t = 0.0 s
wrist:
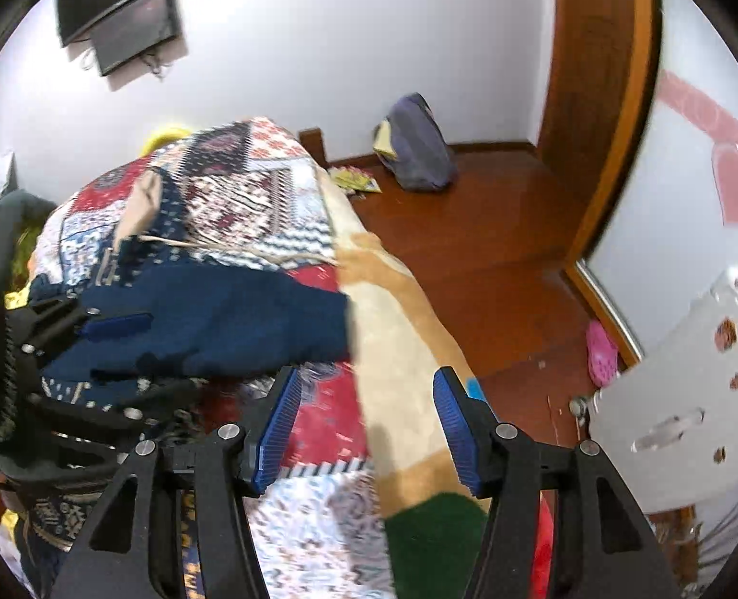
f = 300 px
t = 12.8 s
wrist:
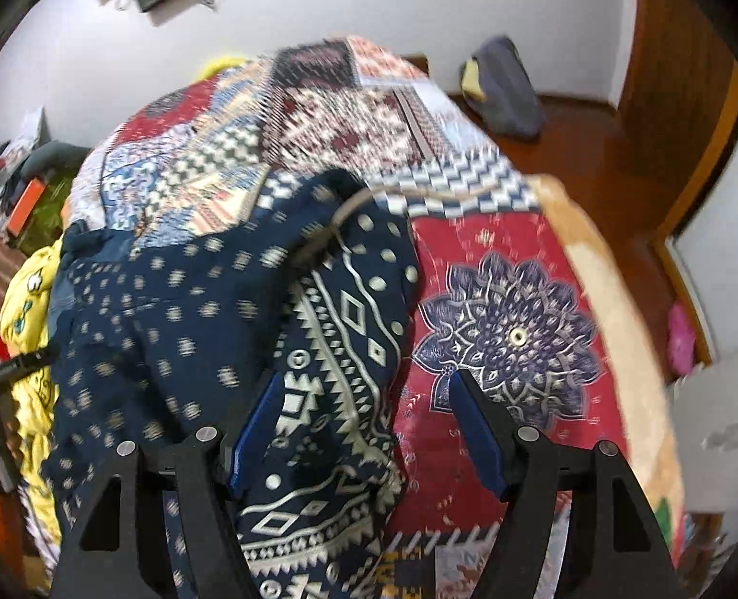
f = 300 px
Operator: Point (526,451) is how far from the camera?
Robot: approx. 0.062 metres
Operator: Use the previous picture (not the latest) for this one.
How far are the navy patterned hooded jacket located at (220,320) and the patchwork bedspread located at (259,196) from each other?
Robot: approx. 0.316 metres
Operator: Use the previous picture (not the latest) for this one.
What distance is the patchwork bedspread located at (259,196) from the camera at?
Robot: approx. 0.467 metres
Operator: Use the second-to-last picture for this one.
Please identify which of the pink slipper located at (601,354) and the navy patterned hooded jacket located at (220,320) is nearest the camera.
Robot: the navy patterned hooded jacket
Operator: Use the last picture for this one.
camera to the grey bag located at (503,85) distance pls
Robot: approx. 0.878 metres
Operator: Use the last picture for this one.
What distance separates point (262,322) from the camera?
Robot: approx. 0.155 metres
